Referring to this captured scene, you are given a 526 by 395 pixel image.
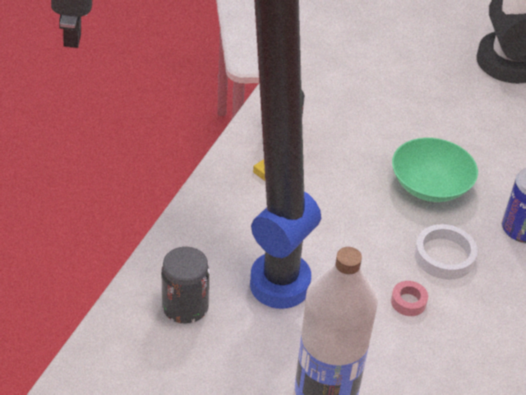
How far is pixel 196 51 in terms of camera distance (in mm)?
3256

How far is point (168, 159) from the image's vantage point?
289.5 cm

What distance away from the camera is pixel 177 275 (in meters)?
1.423

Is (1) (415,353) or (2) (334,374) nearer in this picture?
(2) (334,374)

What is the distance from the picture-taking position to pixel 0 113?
299.5cm

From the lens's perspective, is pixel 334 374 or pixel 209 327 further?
pixel 209 327

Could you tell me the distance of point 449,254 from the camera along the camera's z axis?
5.307ft

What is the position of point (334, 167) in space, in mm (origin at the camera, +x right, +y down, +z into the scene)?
(123, -52, 1746)

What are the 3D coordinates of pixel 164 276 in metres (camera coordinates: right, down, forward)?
(-0.140, 0.112, 1.443)

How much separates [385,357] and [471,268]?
228 millimetres

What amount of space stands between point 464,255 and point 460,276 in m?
0.050

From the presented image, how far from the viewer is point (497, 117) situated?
186.5 cm

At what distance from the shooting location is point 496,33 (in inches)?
75.47

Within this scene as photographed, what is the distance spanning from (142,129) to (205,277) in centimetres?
158.7

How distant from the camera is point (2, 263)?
2588 mm

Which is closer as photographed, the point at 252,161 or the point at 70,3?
the point at 70,3

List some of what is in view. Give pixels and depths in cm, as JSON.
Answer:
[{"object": "bowl", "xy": [434, 169], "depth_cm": 174.9}, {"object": "bottle", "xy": [336, 329], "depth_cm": 121.6}]

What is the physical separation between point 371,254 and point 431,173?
8.76 inches
